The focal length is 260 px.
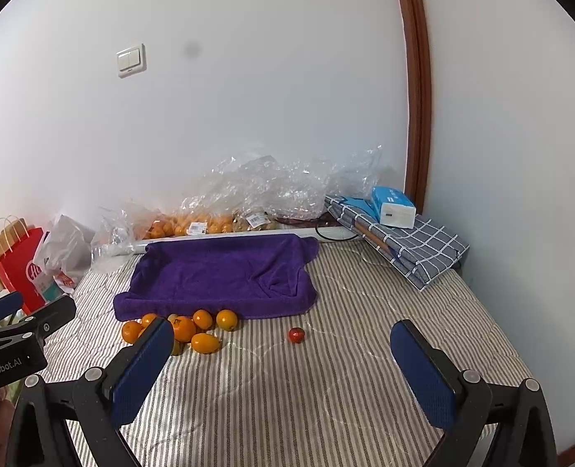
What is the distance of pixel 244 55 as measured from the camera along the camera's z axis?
0.543 m

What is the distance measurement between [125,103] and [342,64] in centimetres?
60.6

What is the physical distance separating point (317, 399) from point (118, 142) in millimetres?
783

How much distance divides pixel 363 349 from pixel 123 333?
384 mm

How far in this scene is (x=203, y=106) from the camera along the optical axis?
0.593 metres

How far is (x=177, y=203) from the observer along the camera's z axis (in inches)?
27.23

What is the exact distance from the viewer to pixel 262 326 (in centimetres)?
38.9

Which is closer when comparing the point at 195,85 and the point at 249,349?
the point at 249,349

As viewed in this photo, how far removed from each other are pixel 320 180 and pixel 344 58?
0.357 m

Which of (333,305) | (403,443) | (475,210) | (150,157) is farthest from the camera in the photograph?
(150,157)

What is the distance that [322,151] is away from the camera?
687 mm

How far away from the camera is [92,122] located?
1.787ft

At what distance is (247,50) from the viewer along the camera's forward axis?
53.6cm

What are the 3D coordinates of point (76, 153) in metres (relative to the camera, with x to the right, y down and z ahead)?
(-0.661, -0.265, 0.573)

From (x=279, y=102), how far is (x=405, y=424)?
2.357ft

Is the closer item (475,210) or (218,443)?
(218,443)

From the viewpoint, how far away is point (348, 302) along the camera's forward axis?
1.397 feet

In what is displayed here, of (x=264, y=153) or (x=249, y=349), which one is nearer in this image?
(x=249, y=349)

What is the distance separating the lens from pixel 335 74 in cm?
58.9

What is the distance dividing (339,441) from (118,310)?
42.5cm

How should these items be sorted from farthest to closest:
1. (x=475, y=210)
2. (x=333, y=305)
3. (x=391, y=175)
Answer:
(x=391, y=175) → (x=475, y=210) → (x=333, y=305)

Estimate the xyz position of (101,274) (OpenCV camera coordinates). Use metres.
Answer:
(-0.472, 0.097, 0.518)

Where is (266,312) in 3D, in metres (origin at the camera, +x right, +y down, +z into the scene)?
(-0.033, 0.126, 0.396)
